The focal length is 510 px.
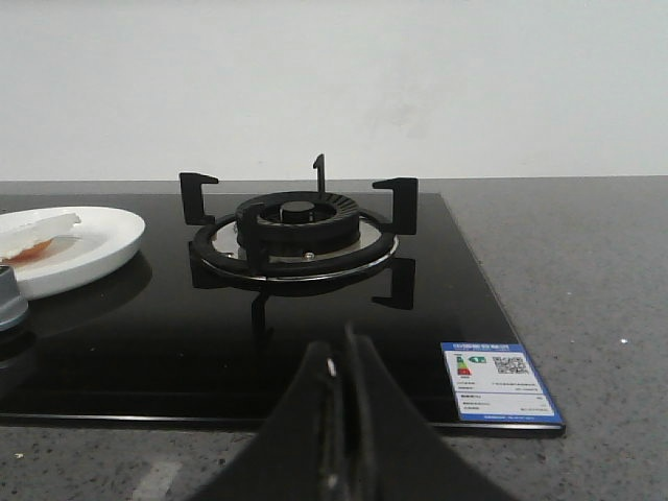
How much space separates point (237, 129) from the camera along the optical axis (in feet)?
2.28

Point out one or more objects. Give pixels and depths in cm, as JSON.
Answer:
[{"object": "blue energy label", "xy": [499, 381], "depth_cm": 26.1}]

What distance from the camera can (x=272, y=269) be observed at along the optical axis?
0.38 m

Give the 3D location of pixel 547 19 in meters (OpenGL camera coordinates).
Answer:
(0.262, 0.265, -0.628)

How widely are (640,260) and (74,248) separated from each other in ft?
1.55

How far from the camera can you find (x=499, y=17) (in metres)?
0.63

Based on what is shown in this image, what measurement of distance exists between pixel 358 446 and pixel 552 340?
0.27 m

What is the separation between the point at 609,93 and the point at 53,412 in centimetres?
68.5

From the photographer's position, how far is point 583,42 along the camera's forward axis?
0.64 meters

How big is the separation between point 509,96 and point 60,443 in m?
0.62

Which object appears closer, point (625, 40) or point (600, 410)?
point (600, 410)

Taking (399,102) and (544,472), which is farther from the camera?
(399,102)

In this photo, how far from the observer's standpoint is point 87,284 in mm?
381

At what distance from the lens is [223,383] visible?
266mm

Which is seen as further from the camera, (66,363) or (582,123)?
(582,123)

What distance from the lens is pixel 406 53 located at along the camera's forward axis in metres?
0.65

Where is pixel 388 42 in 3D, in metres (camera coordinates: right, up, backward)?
(0.073, 0.245, -0.646)

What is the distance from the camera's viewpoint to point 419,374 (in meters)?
0.27
